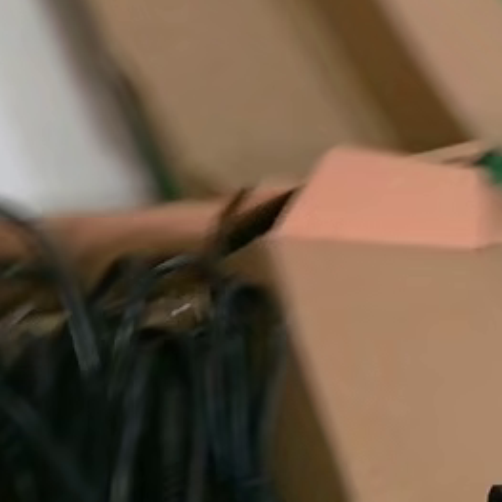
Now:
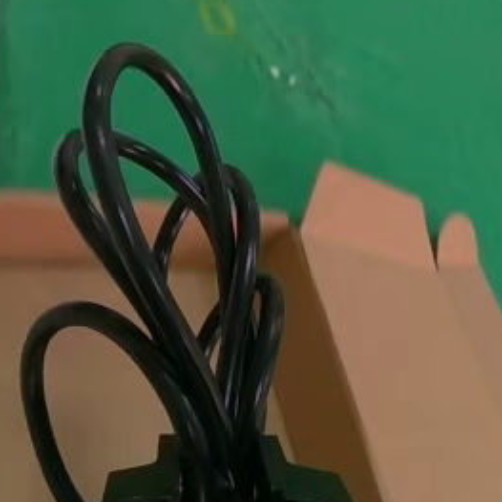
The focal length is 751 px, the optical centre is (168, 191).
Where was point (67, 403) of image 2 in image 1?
[161, 7]
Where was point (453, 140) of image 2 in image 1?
out of view
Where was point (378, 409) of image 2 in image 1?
out of view
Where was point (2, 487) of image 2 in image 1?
[133, 54]
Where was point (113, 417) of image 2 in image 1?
[196, 16]
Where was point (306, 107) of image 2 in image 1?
out of view
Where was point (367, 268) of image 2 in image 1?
out of view
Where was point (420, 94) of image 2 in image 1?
out of view
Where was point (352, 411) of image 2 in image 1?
out of view
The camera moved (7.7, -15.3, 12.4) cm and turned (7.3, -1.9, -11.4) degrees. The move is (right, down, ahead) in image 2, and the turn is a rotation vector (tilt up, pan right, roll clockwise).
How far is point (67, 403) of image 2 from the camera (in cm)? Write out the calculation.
Same point in image 1: (161, 7)
Lens distortion: small
Without the rotation = (161, 7) rotated by (-7.3, 1.9, 11.4) degrees = (212, 110)
Shift in y = 110 - 403 = -293 px
Pixels from centre = 110 - 191 = -81 px
Depth = (focal length × move down - pixels from centre × move ahead) / shift = (751 × (-15.3) - (-81) × 12.4) / (-293) = (-11490.3 - (-1004.4)) / (-293) = -10485.9 / (-293) = 35.8 cm
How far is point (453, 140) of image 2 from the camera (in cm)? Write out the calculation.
Same point in image 1: out of view, so can't triangulate
Depth by eye ≈ 65.1 cm
